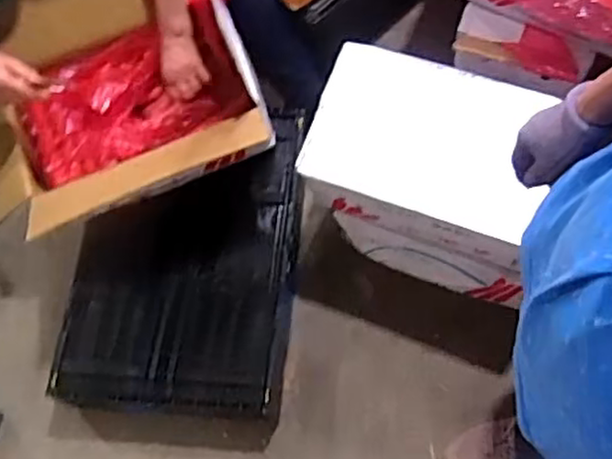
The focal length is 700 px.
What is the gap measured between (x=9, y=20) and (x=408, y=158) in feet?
2.303

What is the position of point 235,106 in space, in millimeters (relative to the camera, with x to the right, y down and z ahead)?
(-122, -217, 1238)

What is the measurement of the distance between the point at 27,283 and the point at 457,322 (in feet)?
2.720

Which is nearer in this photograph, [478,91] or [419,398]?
[478,91]

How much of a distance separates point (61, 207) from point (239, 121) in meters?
0.306

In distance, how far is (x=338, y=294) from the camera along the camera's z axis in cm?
130.5

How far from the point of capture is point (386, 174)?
42.80 inches

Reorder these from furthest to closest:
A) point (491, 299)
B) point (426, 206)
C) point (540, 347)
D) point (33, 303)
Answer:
point (33, 303), point (491, 299), point (426, 206), point (540, 347)

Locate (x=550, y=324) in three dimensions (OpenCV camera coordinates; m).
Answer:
(0.162, 0.063, 0.454)

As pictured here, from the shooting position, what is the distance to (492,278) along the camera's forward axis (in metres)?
1.173

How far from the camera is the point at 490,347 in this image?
125.2cm

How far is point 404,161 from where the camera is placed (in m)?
1.093

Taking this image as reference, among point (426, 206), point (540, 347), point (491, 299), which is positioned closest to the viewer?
point (540, 347)

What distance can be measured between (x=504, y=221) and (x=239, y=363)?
0.506 metres

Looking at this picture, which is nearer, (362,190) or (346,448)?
(362,190)

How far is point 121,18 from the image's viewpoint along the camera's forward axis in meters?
1.248

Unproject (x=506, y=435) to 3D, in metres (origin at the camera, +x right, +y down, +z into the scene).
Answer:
(0.334, 0.341, 1.143)

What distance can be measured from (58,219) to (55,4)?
375mm

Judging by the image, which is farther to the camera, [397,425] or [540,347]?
[397,425]

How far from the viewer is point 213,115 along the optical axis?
4.080 feet

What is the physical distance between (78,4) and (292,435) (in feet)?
2.720

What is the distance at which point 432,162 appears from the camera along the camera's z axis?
1.086 metres

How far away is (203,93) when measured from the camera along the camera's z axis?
4.042 feet
